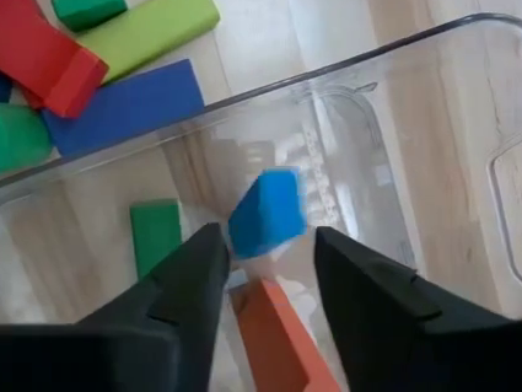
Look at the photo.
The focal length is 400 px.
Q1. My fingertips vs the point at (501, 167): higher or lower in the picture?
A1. The fingertips are lower in the picture.

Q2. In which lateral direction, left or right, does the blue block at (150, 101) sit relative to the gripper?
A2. Left.

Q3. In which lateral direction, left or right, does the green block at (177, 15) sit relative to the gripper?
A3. Left.

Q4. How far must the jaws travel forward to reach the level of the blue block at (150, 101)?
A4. About 3.9in.

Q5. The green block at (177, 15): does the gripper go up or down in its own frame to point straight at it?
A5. Move up.

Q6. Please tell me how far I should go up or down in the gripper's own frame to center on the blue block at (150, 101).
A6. Move the gripper 0.8in up.

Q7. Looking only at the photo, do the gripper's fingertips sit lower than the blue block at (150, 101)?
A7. Yes.

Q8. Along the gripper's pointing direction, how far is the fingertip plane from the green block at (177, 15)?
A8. I'd say 4.3in.

